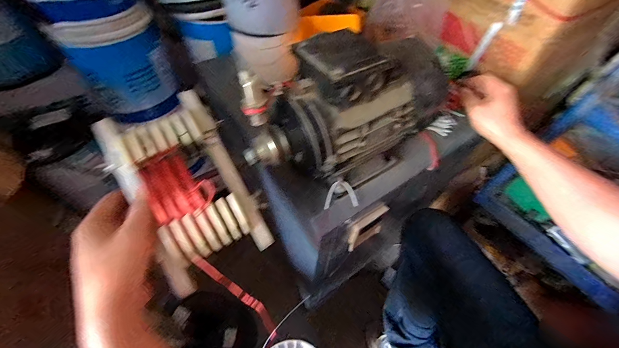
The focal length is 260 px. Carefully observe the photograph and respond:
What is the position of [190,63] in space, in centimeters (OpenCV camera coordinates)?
(-28.0, -26.2, 61.8)

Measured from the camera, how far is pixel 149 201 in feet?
0.832

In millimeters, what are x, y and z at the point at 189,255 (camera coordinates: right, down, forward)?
(-118, 80, 258)

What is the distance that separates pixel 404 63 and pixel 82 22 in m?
0.564

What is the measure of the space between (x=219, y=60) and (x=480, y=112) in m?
0.561

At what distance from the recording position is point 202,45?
0.600 m

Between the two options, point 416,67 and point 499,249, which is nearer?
point 416,67

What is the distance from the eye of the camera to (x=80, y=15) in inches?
18.33

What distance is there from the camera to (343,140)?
312mm

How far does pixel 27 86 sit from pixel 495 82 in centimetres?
95.9

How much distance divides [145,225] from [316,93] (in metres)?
0.222

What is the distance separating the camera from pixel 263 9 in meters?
0.407

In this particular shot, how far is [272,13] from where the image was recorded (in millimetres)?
414

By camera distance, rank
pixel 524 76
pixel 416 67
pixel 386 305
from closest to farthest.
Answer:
pixel 416 67, pixel 524 76, pixel 386 305

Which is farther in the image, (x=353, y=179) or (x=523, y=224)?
(x=523, y=224)

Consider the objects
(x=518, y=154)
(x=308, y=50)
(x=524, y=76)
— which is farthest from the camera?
(x=524, y=76)

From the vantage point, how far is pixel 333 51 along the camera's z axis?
29.5cm

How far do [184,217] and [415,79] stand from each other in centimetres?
32.3

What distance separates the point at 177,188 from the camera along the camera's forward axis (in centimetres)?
26.2

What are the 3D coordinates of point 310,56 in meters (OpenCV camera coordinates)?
(0.001, -0.130, 0.290)

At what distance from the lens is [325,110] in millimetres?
301

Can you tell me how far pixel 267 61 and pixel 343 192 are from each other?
273 mm

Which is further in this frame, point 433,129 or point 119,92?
point 119,92
